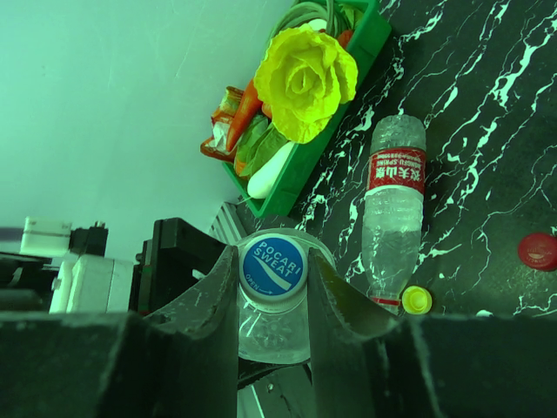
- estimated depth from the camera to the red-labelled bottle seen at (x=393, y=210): 37.3 centimetres
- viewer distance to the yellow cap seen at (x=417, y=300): 37.2 centimetres
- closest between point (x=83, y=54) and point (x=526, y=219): Point (x=526, y=219)
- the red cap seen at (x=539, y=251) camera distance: 28.8 centimetres
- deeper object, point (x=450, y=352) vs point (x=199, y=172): Point (x=199, y=172)
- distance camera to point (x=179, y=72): 64.5 centimetres
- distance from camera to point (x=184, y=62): 63.9 centimetres
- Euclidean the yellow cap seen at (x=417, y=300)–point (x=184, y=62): 57.0 centimetres
